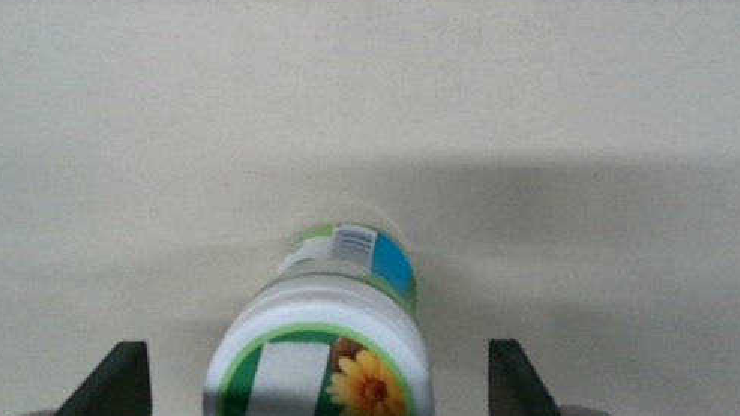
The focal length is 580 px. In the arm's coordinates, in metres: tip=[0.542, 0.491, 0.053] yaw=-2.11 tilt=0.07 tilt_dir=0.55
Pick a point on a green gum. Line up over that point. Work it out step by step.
Green gum: at (321, 379)
Spot straight below the gripper: (321, 345)
Gap right in the picture ~ 0.003 m
Gap up in the picture ~ 0.003 m
Picture right, in the arm's axes = (cos(yaw), sin(yaw)) = (cos(-2.11), sin(-2.11)) = (-0.513, -0.858)
Picture up, in the arm's axes = (-sin(yaw), cos(yaw)) = (0.858, -0.513)
Move = gap right * picture right + gap up * picture up = 0.003 * (-0.513, -0.858) + 0.003 * (0.858, -0.513) = (0.001, -0.004) m
Target = tip + move = (0.542, 0.491) + (0.001, -0.004) = (0.543, 0.487) m
Length of the move = sqrt(0.001**2 + (-0.004)**2) = 0.004 m
Lined up already (within 0.02 m)? 0.004 < 0.02, so yes
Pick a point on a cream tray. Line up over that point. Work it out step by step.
Cream tray: at (98, 116)
Spot straight below the gripper: (321, 345)
Gap right in the picture ~ -0.090 m
Gap up in the picture ~ 0.060 m
Picture right, in the arm's axes = (cos(yaw), sin(yaw)) = (cos(-2.11), sin(-2.11)) = (-0.513, -0.858)
Picture up, in the arm's axes = (-sin(yaw), cos(yaw)) = (0.858, -0.513)
Move = gap right * picture right + gap up * picture up = -0.090 * (-0.513, -0.858) + 0.060 * (0.858, -0.513) = (0.098, 0.046) m
Target = tip + move = (0.542, 0.491) + (0.098, 0.046) = (0.640, 0.537) m
Length of the move = sqrt(0.098**2 + 0.046**2) = 0.108 m
Lined up already (within 0.02 m)? 0.108 >= 0.02, so no
